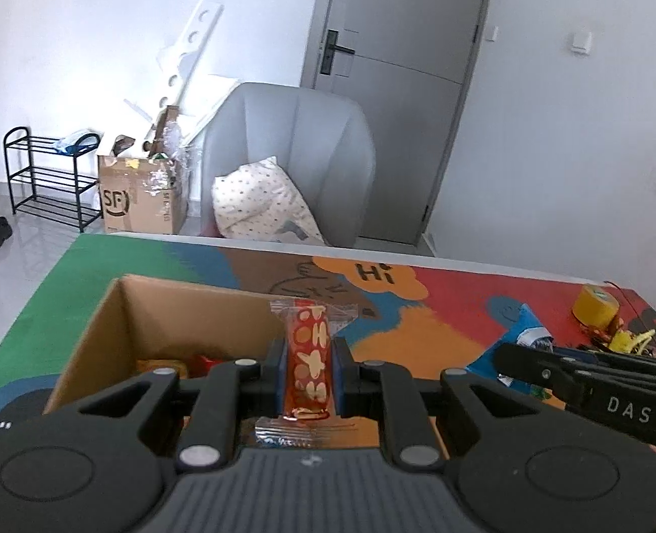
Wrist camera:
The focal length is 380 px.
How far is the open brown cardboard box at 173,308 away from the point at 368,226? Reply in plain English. They're about 1.99 meters apart.
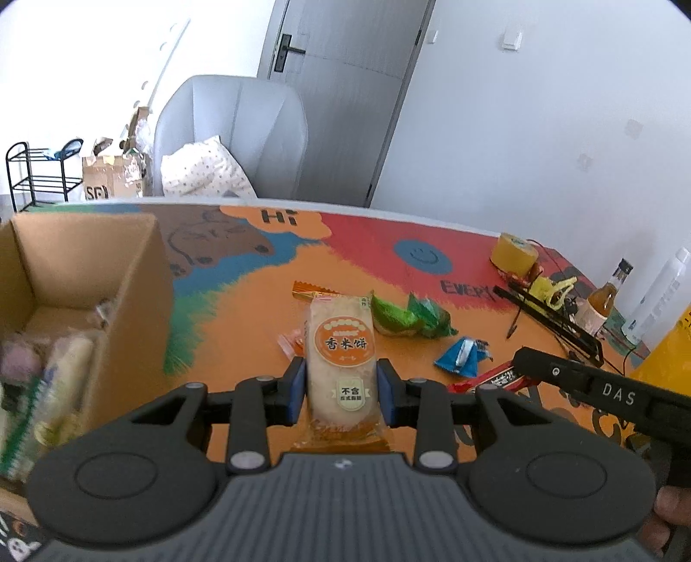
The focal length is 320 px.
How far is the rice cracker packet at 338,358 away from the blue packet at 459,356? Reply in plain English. They're about 0.19 meters apart.
